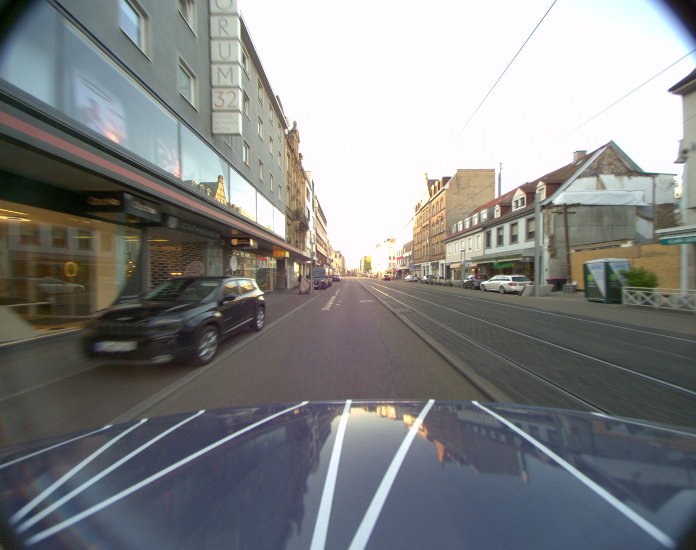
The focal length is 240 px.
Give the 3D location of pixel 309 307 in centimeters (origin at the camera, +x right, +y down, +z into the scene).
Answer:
(-210, 156, 1283)

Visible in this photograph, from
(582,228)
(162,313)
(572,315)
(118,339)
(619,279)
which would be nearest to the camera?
(118,339)

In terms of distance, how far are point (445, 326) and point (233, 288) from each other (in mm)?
5929

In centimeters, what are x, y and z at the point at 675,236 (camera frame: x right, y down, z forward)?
(1487, -185, 1114)

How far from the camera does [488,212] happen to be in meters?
30.6

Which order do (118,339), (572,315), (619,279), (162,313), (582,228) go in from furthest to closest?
(582,228)
(619,279)
(572,315)
(162,313)
(118,339)

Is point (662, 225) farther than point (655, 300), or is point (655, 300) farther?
point (662, 225)

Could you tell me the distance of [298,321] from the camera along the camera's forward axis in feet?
30.0

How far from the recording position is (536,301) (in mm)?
14997

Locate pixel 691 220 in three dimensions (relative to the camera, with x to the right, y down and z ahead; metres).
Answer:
(16.42, -2.75, 11.72)

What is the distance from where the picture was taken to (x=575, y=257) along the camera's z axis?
1781 cm

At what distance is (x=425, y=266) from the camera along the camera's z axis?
55.3 m

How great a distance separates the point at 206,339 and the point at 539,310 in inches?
494

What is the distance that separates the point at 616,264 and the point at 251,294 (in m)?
17.2

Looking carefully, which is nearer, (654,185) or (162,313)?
(162,313)

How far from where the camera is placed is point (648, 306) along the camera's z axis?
445 inches

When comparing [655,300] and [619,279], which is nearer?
[655,300]

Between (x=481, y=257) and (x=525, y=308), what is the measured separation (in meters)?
18.7

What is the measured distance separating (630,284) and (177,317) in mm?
17398

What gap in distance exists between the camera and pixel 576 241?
20032 mm

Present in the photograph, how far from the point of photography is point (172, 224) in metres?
8.04

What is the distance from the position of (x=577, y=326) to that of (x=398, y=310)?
224 inches

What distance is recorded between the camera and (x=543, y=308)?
1142cm
